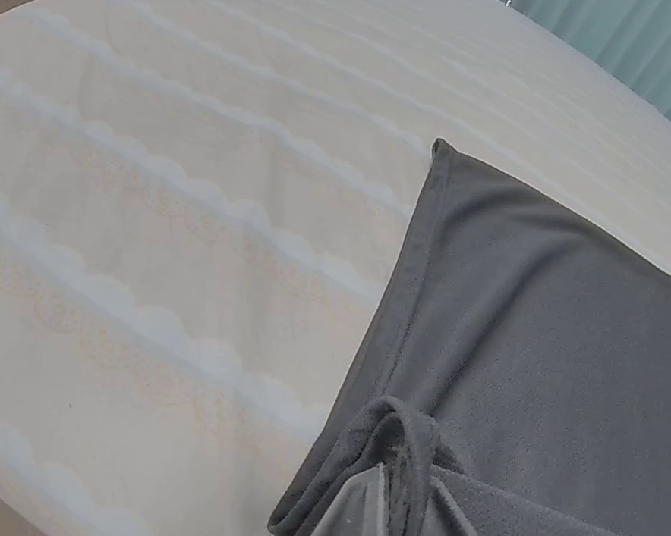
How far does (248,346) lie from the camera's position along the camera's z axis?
174 millimetres

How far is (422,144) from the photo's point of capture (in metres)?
0.32

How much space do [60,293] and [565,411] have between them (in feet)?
0.86

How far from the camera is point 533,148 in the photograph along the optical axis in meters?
0.38

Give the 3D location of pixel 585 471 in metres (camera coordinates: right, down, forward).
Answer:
(0.129, 0.108, 0.166)

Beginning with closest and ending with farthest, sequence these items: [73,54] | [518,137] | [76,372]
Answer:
[76,372], [73,54], [518,137]

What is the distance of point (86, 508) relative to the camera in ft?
0.40

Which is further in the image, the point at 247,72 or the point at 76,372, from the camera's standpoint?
the point at 247,72

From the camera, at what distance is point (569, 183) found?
36.6 centimetres

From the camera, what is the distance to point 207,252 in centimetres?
19.5

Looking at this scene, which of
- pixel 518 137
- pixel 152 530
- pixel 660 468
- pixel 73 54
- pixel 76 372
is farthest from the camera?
pixel 518 137

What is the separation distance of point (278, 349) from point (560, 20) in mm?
1671

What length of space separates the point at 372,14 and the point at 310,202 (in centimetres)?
41.8

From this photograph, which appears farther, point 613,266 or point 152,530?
point 613,266

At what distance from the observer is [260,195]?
22.8 centimetres

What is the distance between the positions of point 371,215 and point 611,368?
7.47 inches

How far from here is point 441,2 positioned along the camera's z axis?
702 mm

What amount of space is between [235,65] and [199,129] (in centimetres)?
10.1

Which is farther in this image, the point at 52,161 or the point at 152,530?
the point at 52,161

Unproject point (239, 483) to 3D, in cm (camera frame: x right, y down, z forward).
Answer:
(-3.9, 8.2, 14.1)

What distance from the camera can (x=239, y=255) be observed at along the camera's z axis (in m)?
0.20

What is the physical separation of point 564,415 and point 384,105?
0.29 meters

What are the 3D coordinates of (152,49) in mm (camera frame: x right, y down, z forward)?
(-156, -179, 294)
